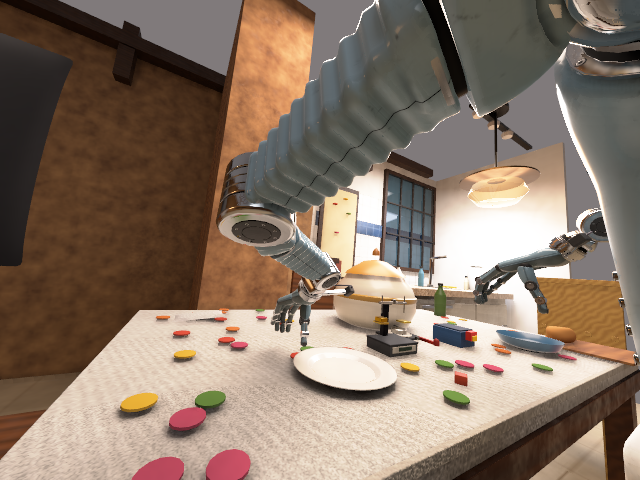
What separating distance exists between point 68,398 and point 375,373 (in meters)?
0.60

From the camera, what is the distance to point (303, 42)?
5.602 feet

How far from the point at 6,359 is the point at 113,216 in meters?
1.27

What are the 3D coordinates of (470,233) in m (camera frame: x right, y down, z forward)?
(2.499, -0.108, 3.882)

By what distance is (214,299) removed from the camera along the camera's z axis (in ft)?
4.25

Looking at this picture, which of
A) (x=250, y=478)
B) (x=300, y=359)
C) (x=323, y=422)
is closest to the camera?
(x=250, y=478)

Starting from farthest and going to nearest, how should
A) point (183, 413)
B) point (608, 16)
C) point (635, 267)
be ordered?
point (183, 413)
point (635, 267)
point (608, 16)

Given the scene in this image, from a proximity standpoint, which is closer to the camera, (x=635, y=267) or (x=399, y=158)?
(x=635, y=267)

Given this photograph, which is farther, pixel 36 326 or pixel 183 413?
pixel 36 326

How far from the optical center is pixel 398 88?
0.14m

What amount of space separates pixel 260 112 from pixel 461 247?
384.7 centimetres

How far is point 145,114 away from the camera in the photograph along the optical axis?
231.1 cm

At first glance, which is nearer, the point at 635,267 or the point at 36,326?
the point at 635,267

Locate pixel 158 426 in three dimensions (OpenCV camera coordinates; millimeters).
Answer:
(-239, 277, 347)

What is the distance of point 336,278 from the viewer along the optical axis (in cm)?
52.8

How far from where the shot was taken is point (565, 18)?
108 millimetres

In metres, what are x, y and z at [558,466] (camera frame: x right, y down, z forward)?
(1.401, 1.330, 1.373)

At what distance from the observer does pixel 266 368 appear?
22.71 inches

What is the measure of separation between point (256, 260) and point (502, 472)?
4.156ft

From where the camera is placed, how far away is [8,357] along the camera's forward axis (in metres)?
1.77

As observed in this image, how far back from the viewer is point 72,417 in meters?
0.35

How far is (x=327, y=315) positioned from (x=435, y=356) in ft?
2.18

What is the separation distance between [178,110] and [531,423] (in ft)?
10.73
